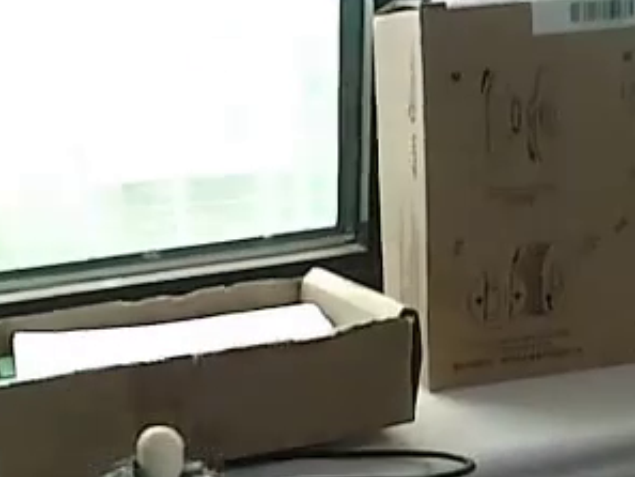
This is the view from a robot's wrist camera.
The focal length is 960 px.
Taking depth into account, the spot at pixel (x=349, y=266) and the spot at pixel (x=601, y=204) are 21.1 centimetres apart.
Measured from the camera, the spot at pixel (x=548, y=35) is 46.4 centimetres away.
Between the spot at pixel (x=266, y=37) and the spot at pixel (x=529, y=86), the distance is 24.6 centimetres.
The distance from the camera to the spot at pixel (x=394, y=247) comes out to 51.5 centimetres.
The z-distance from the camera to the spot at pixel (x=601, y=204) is 48.7 centimetres.
